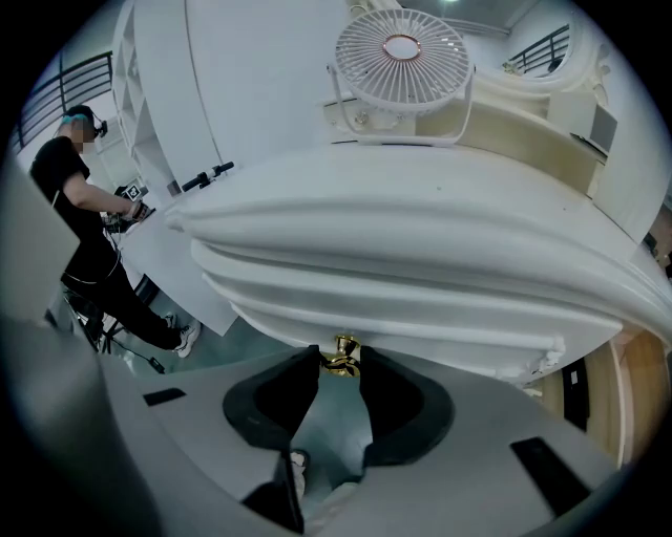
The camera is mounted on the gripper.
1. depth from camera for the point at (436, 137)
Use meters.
The depth is 0.124 m.
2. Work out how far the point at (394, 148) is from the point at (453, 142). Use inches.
It's about 3.0 in.
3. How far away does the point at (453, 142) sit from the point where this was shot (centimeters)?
Maybe 12.4 cm.
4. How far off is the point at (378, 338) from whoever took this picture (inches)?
Its depth is about 3.9 in.
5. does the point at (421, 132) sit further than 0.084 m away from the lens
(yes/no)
Yes.
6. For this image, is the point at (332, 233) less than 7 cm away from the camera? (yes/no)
Yes.
